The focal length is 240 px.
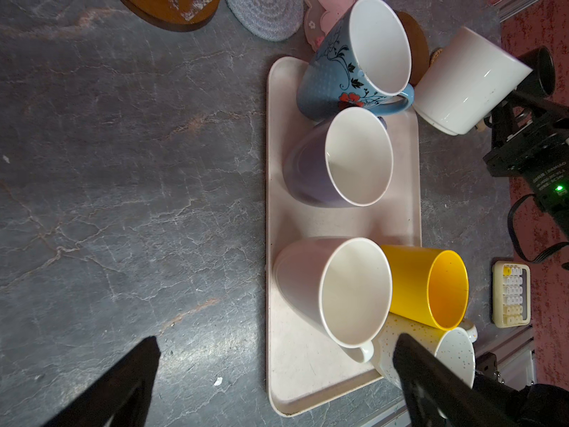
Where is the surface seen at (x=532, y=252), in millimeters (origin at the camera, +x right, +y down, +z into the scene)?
(608, 89, 608)

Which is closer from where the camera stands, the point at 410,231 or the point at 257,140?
the point at 257,140

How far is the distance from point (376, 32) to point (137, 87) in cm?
23.2

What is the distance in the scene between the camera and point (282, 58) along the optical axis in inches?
10.87

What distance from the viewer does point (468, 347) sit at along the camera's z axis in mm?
294

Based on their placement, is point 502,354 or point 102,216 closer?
point 102,216

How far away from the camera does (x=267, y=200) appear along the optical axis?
0.268 meters

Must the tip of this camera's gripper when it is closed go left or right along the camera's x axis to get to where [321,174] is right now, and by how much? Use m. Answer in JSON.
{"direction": "right", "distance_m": 0.036}

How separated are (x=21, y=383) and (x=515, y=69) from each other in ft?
1.663

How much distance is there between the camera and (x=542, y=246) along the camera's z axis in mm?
594

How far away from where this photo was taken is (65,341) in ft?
0.604

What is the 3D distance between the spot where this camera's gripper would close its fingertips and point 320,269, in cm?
9.3

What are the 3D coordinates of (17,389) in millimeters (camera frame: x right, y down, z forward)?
(-197, 122, 170)

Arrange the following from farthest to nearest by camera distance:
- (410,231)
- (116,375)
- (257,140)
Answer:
1. (410,231)
2. (257,140)
3. (116,375)

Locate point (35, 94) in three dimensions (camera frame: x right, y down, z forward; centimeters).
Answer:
(-19.5, -8.7, 18.0)

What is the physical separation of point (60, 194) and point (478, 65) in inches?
16.13

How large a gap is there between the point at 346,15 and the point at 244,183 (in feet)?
0.551

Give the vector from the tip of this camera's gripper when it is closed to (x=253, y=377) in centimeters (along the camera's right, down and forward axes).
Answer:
(-3.1, 11.7, 16.4)

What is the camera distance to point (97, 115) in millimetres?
199

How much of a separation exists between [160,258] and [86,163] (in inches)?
3.80

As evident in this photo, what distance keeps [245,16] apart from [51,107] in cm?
20.6

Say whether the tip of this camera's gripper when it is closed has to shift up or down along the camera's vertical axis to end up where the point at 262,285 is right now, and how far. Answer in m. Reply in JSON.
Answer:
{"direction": "down", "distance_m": 0.026}

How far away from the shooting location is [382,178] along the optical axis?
0.800 feet

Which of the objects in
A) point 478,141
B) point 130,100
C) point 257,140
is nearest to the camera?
point 130,100

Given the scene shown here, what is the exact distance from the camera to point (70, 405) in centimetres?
6.2

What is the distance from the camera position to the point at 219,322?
0.800 ft

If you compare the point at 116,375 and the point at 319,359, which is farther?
the point at 319,359
